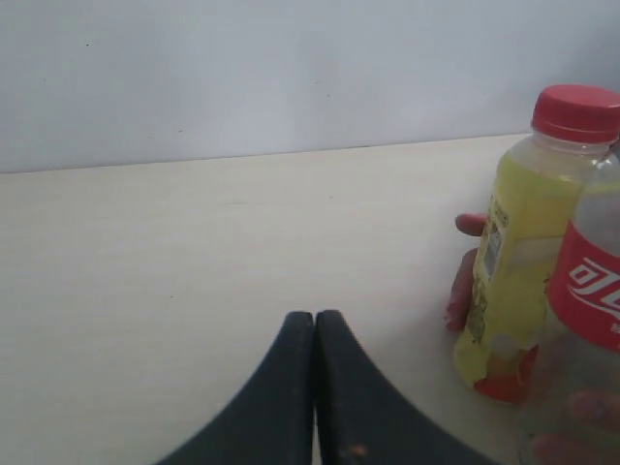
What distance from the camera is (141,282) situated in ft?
1.462

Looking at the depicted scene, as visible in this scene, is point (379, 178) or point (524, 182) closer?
point (524, 182)

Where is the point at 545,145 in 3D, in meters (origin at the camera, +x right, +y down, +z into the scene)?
(0.124, -0.035, 0.252)

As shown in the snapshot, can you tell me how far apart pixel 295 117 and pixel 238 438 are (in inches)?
24.49

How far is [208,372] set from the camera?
0.353 m

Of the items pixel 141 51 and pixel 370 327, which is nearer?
pixel 370 327

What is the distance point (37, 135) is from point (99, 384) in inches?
17.01

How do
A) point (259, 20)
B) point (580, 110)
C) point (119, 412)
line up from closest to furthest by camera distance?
point (580, 110) < point (119, 412) < point (259, 20)

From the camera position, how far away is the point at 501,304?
0.291 metres

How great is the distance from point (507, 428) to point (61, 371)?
316 millimetres

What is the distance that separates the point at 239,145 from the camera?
26.92 inches

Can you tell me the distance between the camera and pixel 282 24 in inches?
23.37

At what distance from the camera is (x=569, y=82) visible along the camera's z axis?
0.679 meters

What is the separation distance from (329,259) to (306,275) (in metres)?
0.034

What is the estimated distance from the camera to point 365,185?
595 millimetres

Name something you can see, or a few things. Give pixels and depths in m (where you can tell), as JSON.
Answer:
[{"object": "clear bottle", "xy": [589, 320]}, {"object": "yellow-labelled bottle", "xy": [509, 270], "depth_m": 0.278}]

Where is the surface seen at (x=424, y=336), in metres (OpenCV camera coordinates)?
(0.091, 0.097, 0.377)

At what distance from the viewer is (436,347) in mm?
367
